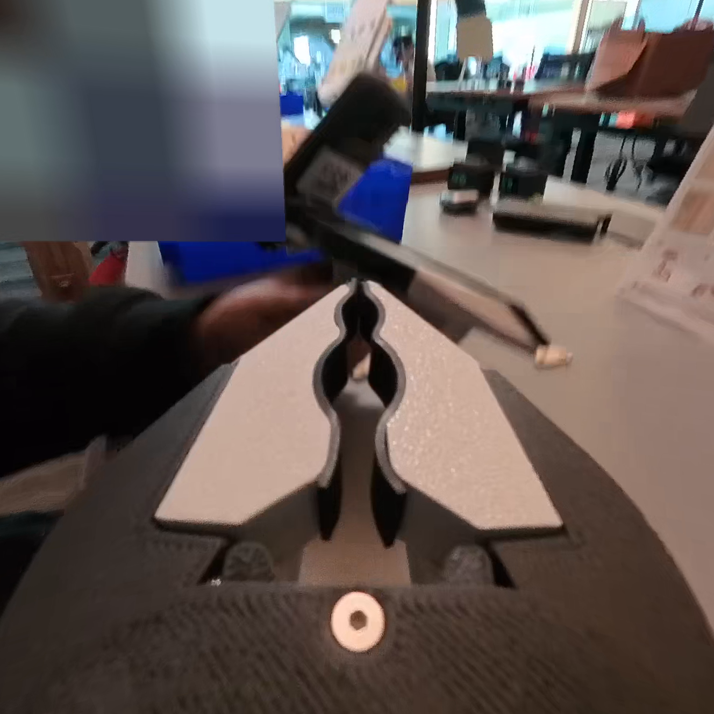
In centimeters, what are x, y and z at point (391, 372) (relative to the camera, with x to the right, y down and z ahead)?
(0.8, 0.3, 9.8)

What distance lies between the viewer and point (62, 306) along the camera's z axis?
0.298 m

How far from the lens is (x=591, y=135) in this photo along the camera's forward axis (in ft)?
7.140

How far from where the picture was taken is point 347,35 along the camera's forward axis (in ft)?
4.079

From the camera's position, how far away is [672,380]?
0.311m

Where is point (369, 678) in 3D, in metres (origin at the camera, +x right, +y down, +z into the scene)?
(0.001, 0.033, 0.049)

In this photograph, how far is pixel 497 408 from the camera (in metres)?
0.085

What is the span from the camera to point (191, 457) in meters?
0.076

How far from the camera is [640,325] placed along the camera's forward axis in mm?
373

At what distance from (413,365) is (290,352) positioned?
28 mm

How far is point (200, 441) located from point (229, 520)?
17 millimetres

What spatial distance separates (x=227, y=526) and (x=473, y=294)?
0.527 feet

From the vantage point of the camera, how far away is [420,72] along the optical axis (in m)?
1.485

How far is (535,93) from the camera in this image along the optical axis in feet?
7.069

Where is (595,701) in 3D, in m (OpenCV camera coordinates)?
(0.024, 0.035, 0.047)

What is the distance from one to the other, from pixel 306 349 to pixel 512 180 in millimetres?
703

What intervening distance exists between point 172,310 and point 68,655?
0.238 meters

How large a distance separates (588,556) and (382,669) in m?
0.033
